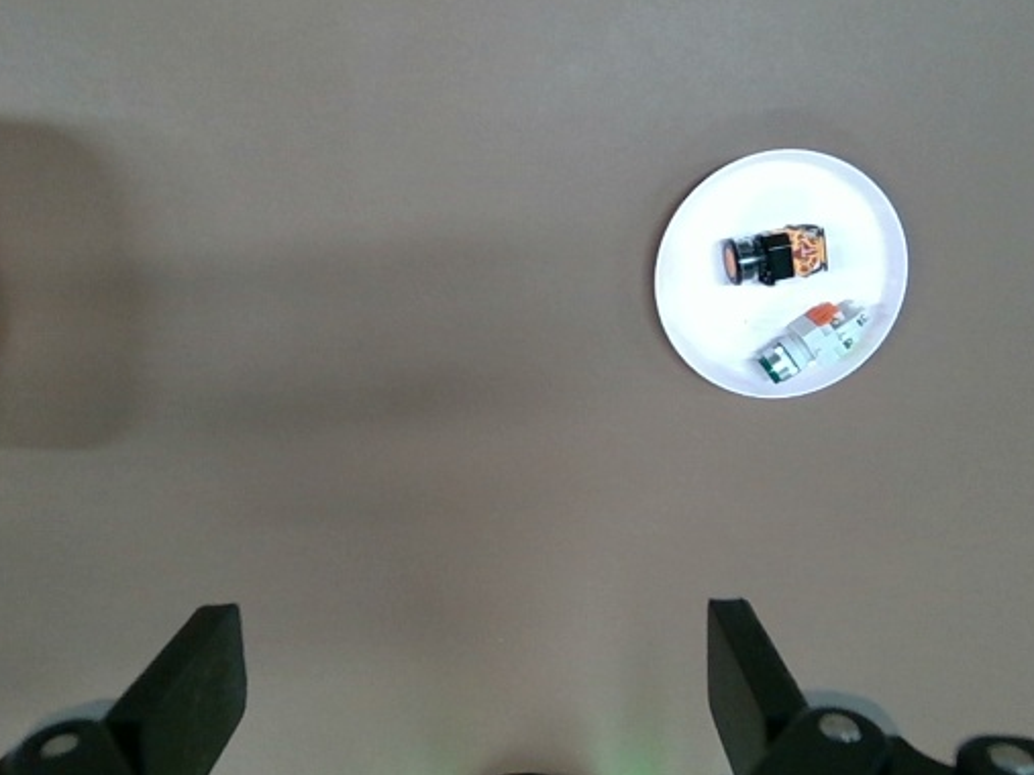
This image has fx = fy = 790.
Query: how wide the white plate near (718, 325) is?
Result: Something like 18.4cm.
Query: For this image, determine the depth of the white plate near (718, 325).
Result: That's 59.7cm.
